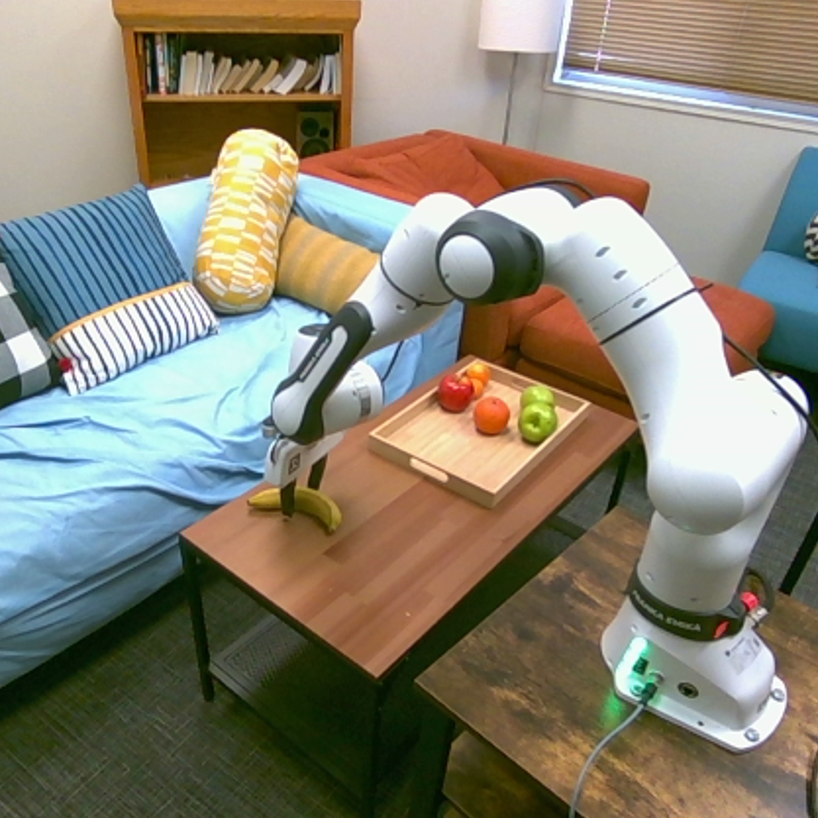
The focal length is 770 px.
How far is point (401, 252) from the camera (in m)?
0.96
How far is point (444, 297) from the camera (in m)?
0.97
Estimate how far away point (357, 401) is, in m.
1.15
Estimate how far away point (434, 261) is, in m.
0.94
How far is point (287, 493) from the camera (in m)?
1.32
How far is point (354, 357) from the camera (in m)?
1.03
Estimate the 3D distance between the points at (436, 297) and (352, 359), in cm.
14.0
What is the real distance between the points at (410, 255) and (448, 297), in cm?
7.2
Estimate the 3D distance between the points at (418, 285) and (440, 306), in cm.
5.3
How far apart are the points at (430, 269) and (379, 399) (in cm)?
27.8
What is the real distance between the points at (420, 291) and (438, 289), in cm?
2.2
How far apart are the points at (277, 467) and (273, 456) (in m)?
0.02
